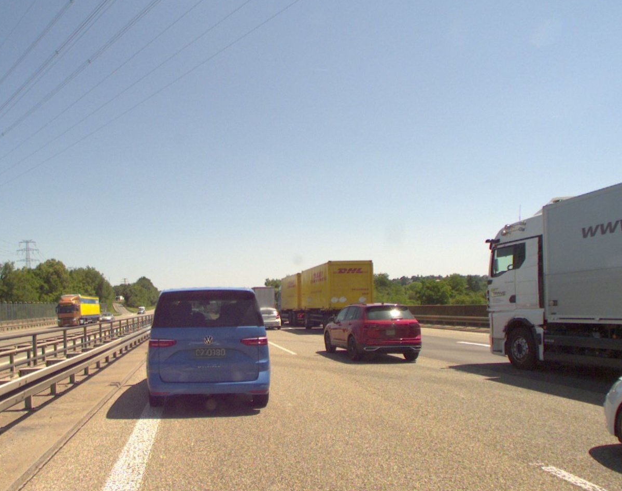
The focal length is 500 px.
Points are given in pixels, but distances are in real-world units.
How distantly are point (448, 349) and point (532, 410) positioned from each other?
35.1 feet

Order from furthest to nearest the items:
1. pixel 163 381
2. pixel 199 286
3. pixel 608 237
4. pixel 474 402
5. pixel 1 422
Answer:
pixel 608 237
pixel 474 402
pixel 199 286
pixel 163 381
pixel 1 422

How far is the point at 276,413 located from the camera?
710 centimetres

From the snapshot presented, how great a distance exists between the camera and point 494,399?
866cm

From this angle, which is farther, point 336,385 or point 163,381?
point 336,385

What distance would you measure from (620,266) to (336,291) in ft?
63.2

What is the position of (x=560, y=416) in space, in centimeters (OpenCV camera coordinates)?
(319, 229, 745)

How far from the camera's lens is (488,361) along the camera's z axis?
1441cm

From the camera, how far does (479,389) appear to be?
9.66 metres

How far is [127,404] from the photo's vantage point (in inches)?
293

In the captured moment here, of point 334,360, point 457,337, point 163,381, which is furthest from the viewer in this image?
point 457,337

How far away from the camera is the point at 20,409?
640 centimetres

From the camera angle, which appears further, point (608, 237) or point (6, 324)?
point (6, 324)

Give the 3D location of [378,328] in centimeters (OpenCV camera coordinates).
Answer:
(165, 222, 1410)

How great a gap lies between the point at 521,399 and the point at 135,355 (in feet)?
36.4

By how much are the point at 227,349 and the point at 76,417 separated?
2.32 metres

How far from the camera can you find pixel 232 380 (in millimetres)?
7028

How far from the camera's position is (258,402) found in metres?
7.37

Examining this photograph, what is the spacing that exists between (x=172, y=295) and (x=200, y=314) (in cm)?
71

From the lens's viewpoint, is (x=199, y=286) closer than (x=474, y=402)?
Yes

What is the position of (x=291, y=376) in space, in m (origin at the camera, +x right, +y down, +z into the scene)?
(-0.49, 2.88, 11.21)

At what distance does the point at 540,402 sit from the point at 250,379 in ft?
14.8

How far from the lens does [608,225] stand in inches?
423
